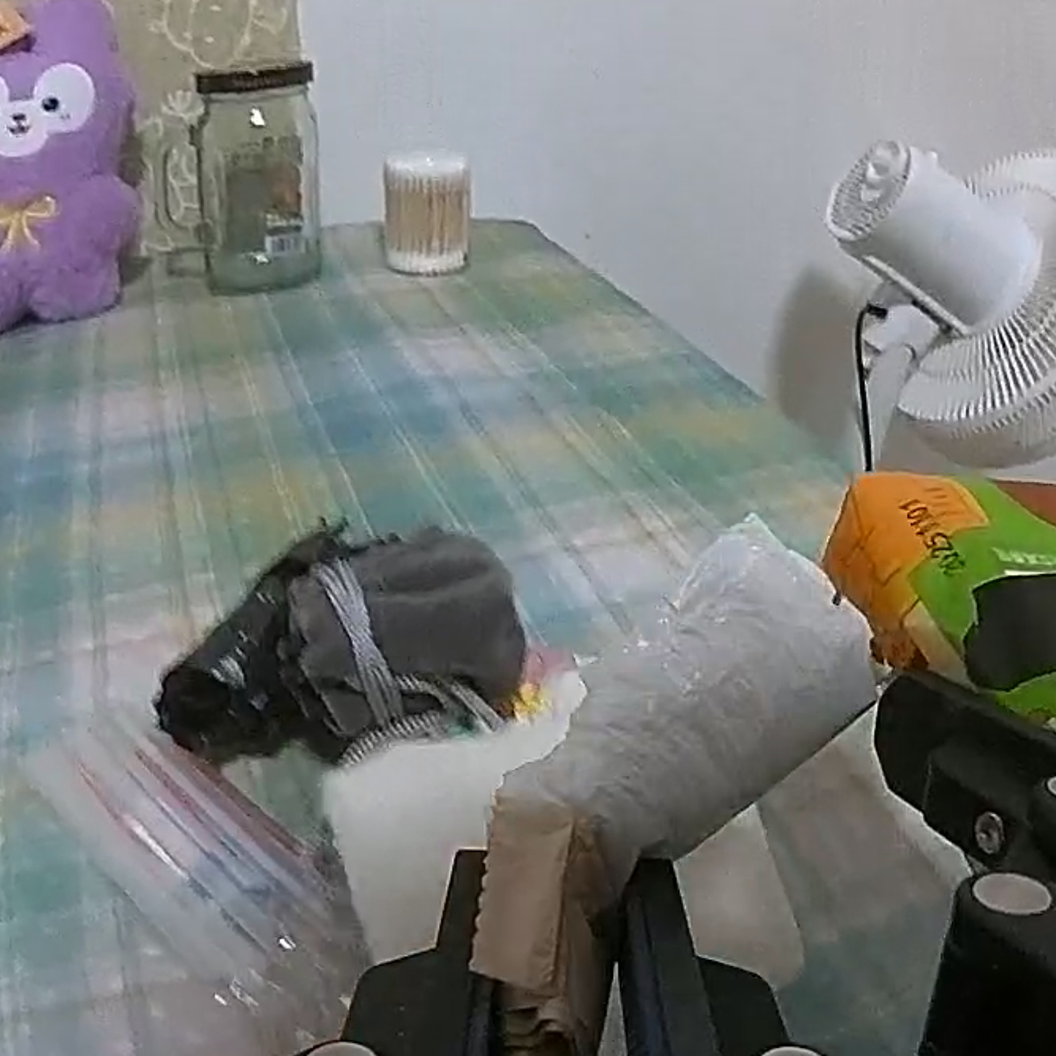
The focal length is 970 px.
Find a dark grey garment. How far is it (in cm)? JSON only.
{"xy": [396, 626], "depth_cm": 21.7}
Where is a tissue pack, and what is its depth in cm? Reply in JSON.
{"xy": [984, 584], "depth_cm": 13.4}
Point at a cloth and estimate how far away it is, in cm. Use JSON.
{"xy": [0, 519], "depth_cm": 34.6}
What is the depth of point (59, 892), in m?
0.214
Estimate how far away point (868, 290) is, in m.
0.875
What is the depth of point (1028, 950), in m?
0.065
